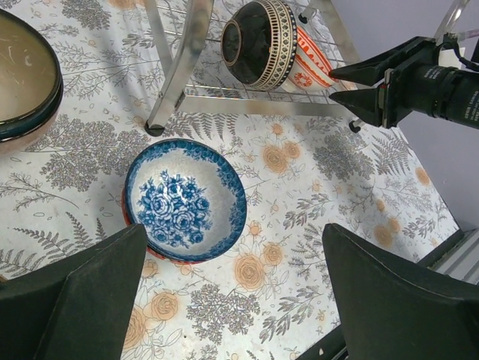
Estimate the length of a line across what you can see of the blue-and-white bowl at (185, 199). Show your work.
True size ≈ 11.8 cm
Opposite edges: (139, 155), (231, 246)
Size in pixels = √((231 - 139)² + (246 - 155)²) = 129 px
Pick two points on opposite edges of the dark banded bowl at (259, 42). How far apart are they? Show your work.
True size ≈ 9.3 cm
Opposite edges: (221, 45), (296, 45)
Size in pixels = 296 - 221 = 75 px
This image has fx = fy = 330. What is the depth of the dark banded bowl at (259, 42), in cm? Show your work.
Distance = focal length × true size / size in pixels = 330 × 9.3 / 75 = 40.9 cm
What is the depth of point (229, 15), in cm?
56.2
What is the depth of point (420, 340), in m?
0.072
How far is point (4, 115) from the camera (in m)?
0.294
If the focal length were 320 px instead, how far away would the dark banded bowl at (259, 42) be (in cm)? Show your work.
Distance = focal length × true size / size in pixels = 320 × 9.3 / 75 = 39.7 cm
